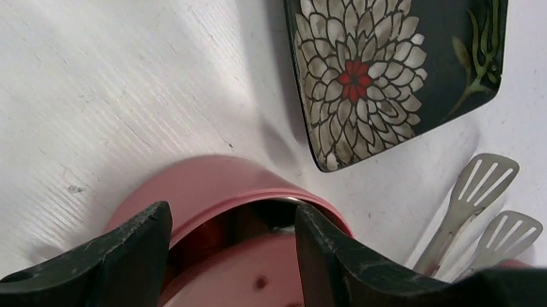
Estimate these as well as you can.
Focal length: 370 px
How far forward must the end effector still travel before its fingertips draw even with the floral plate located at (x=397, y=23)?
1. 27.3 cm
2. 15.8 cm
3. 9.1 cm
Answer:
2.
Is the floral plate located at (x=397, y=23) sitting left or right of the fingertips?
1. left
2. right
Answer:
2.
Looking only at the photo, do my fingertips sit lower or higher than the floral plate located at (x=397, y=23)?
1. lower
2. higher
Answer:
1.
